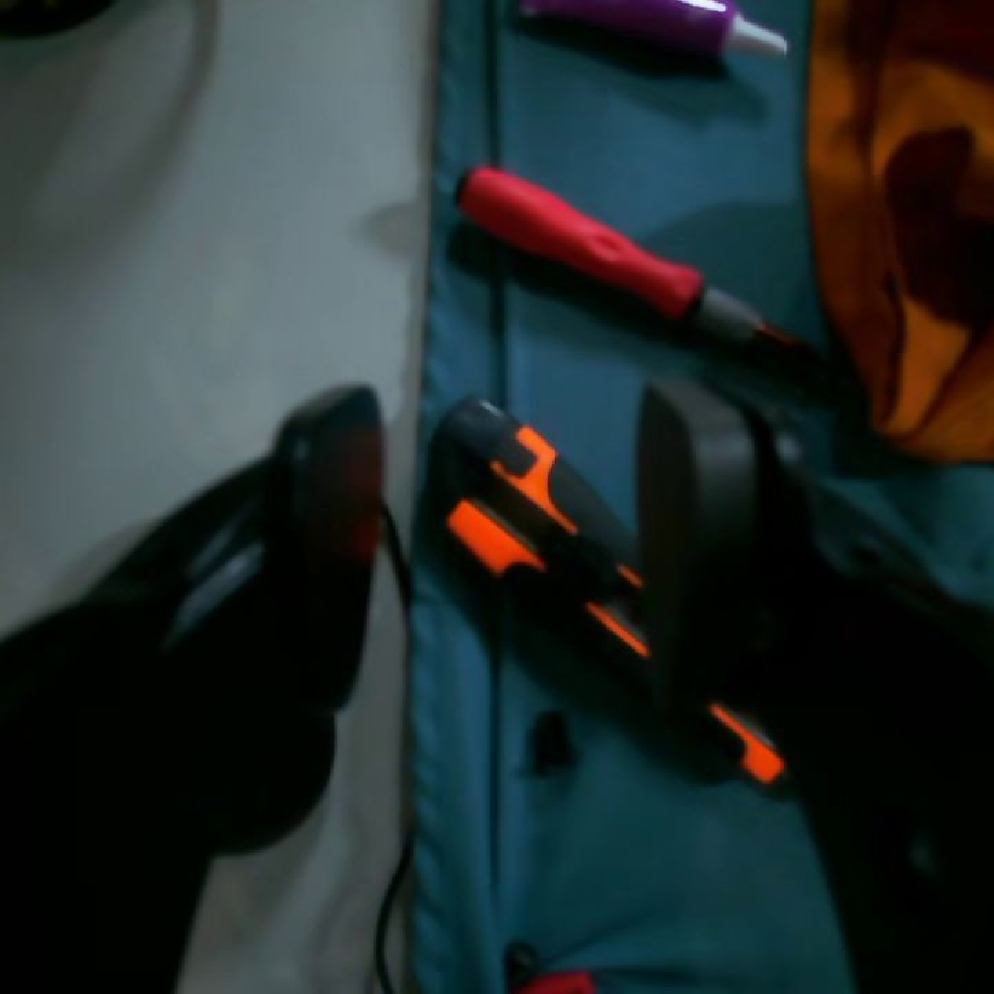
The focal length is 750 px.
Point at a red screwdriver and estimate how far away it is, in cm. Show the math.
Pixel: (510, 205)
Opposite edges: (460, 183), (824, 365)
Size in the image = sqrt((824 - 460)^2 + (365 - 183)^2) = 407 px
True size: about 12.7 cm
Depth = focal length * true size / size in the image = 750 * 12.7 / 407 = 23.4 cm
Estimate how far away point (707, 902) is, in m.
0.23
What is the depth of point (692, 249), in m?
0.25
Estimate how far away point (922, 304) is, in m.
0.22
